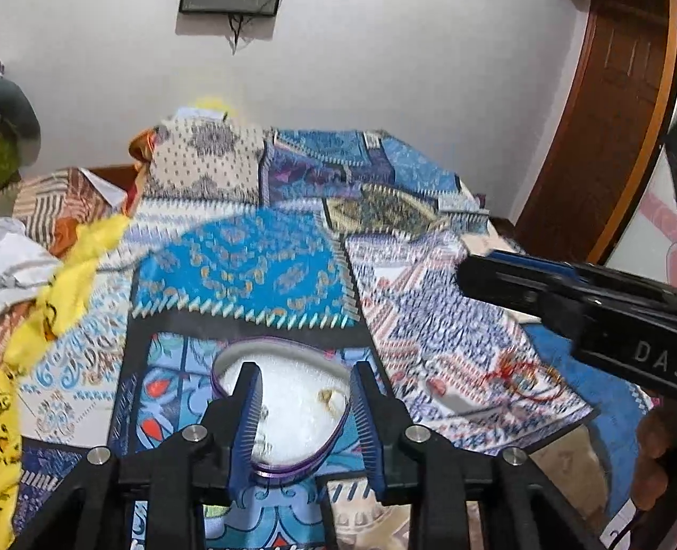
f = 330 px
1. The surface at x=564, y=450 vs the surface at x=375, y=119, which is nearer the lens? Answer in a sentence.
The surface at x=564, y=450 is closer to the camera.
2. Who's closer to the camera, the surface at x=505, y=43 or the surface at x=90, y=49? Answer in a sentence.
It looks like the surface at x=90, y=49 is nearer.
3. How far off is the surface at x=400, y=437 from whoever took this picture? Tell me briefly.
7 centimeters or so.
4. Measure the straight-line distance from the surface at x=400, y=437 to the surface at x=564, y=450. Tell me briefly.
Best guess: 19 centimeters.
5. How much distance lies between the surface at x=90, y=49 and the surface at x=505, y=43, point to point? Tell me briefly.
Best guess: 209 centimeters.
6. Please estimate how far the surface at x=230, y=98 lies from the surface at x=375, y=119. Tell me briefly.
Approximately 71 centimeters.
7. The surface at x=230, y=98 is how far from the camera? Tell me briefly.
Estimated at 124 centimeters.
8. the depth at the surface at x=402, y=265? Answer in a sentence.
The camera is 39 centimeters from the surface at x=402, y=265.
